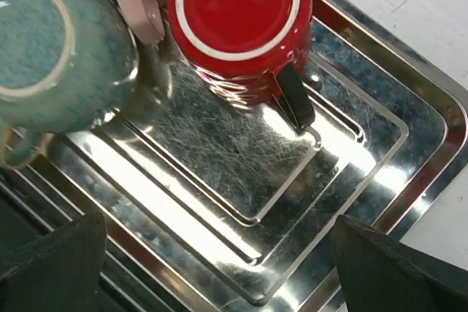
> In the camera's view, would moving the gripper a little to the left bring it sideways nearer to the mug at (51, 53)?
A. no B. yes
B
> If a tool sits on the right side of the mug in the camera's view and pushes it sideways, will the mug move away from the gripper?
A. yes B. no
A
